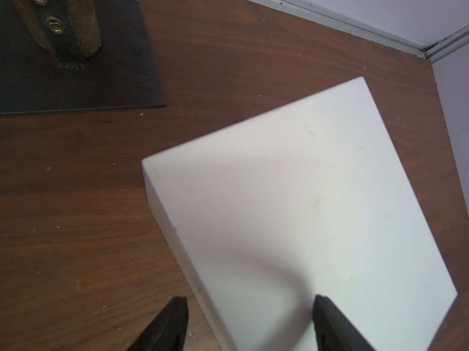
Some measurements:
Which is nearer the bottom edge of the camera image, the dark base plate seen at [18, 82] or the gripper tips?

The gripper tips are closer to the bottom edge than the dark base plate seen at [18, 82].

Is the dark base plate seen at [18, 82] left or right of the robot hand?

Left for the dark base plate seen at [18, 82].

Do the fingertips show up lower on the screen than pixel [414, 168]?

Yes.

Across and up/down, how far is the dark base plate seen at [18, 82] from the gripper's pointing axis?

It's 7.7 inches left and 3.2 inches up.

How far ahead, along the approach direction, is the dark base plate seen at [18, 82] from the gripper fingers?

Approximately 5.1 inches.

